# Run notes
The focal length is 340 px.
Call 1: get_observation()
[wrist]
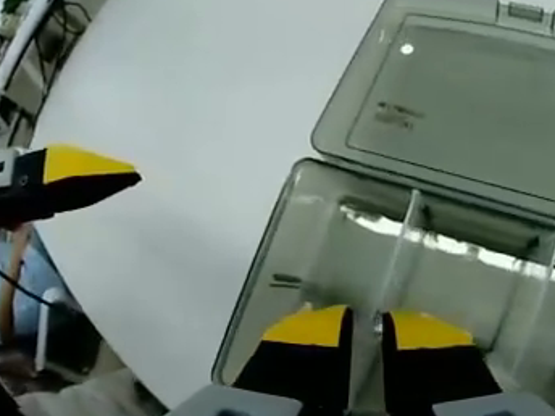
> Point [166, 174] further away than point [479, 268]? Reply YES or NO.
YES
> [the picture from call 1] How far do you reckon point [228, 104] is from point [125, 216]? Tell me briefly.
Point [125, 216] lies at a distance from point [228, 104] of about 13.3cm.
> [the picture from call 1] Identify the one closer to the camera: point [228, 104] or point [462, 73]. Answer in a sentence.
Between point [228, 104] and point [462, 73], the lens is nearest to point [462, 73].
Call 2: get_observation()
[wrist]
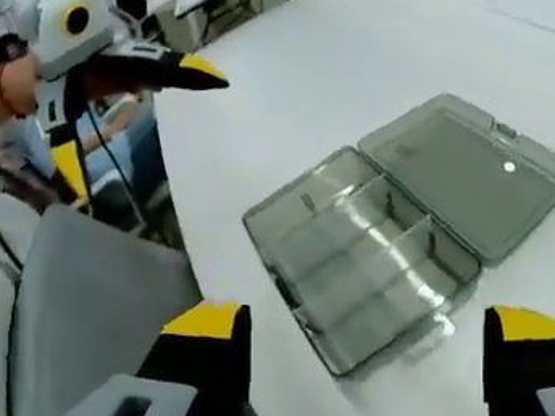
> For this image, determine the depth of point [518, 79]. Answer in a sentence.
Seen from the camera, point [518, 79] lies at a depth of 29.8cm.
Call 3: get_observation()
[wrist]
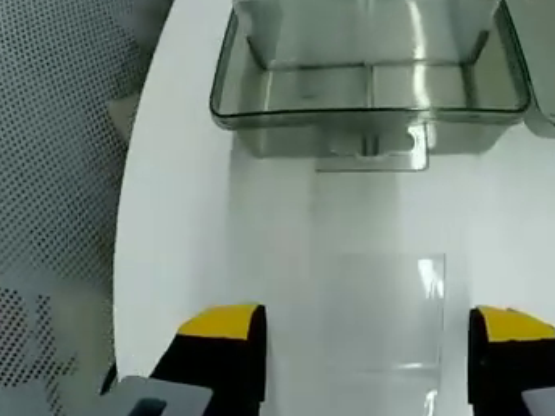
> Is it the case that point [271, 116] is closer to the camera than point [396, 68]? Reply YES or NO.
YES
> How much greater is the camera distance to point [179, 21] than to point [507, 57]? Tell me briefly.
Point [179, 21] is farther from the camera than point [507, 57] by 9.7cm.
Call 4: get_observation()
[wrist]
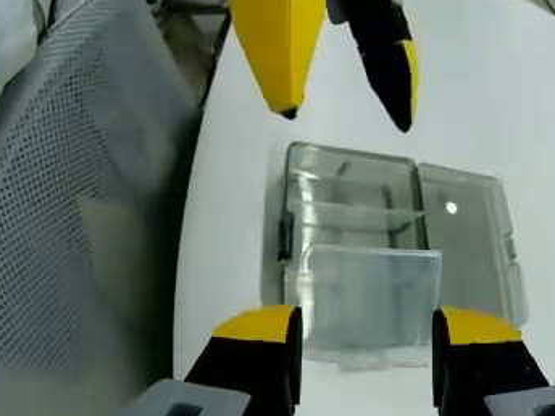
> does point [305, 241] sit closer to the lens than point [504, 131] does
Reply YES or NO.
YES
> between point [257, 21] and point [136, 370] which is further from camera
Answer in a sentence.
As for point [257, 21] and point [136, 370], the farther away is point [136, 370].
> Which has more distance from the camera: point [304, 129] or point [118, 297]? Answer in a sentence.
Of point [118, 297] and point [304, 129], the one farther from the camera is point [304, 129].
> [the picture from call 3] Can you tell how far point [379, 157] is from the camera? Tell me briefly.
The depth of point [379, 157] is 14.4cm.
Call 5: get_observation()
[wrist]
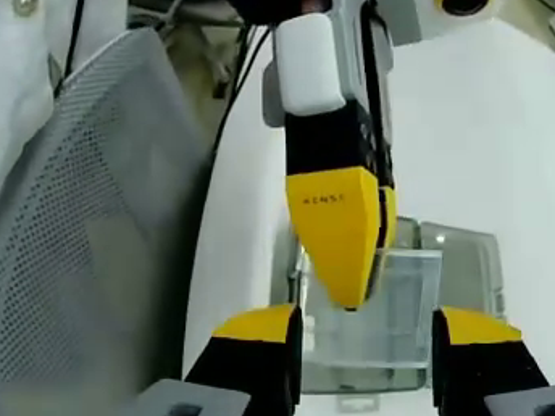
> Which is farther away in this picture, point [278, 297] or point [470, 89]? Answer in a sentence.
When point [278, 297] and point [470, 89] are compared by camera distance, the farther is point [470, 89].
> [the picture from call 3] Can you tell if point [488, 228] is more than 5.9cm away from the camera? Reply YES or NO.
YES
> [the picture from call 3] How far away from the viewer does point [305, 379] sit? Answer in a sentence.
From where the picture was taken, point [305, 379] is about 13.4cm away.
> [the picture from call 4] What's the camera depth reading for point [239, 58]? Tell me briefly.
Point [239, 58] is at a depth of 35.3cm.
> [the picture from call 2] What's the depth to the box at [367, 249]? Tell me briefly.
From the lens, the box at [367, 249] is about 27.2cm away.
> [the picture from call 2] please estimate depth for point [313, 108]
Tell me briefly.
The distance between the lens and point [313, 108] is 41.7cm.
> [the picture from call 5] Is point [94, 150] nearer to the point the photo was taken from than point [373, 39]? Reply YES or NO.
NO
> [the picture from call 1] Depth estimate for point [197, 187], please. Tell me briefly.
Point [197, 187] is at a depth of 23.7cm.
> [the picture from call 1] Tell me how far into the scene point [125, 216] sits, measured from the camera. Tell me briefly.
Judging by eye, point [125, 216] is 27.7cm from the camera.
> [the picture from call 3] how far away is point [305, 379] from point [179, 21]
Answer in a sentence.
The actual distance between point [179, 21] and point [305, 379] is close to 21.8cm.
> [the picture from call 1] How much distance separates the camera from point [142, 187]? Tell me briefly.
Along the camera's viewing axis, point [142, 187] is 27.2cm out.
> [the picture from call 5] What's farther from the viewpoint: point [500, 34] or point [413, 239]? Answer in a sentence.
When point [500, 34] and point [413, 239] are compared by camera distance, the farther is point [500, 34].
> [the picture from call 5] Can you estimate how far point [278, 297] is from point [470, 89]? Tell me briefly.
Between point [470, 89] and point [278, 297], the distance is 44.9cm.
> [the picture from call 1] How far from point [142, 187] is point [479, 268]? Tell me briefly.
Point [142, 187] lies at a distance from point [479, 268] of about 25.0cm.
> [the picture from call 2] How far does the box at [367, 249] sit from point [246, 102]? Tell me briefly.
distance from point [246, 102] to the box at [367, 249] is roughly 32.0cm
